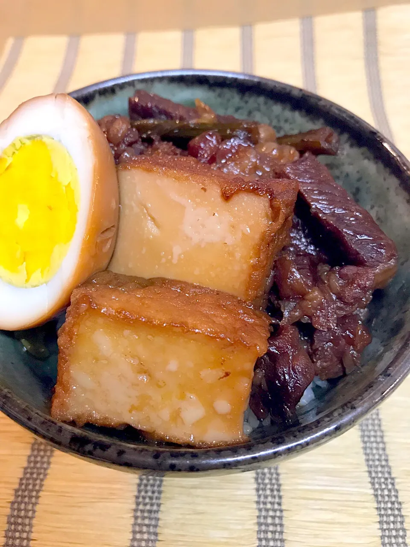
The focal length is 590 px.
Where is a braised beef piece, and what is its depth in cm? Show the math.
Location: (344, 219)
Edges: (295, 162), (392, 275)
Size in pixels = sqrt((392 - 295)**2 + (275 - 162)**2) = 149 px
Real size ~ 4.1 cm
Depth = focal length * real size / size in pixels = 590 * 4.1 / 149 = 16.2 cm
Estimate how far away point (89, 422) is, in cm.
14.4
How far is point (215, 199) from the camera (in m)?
0.154
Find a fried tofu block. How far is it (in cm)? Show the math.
Location: (158, 359)
Edges: (60, 346), (253, 371)
Size in pixels = sqrt((253 - 60)**2 + (371 - 346)**2) = 195 px
Real size ~ 4.6 cm
Depth = focal length * real size / size in pixels = 590 * 4.6 / 195 = 13.9 cm
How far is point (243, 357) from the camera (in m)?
0.135
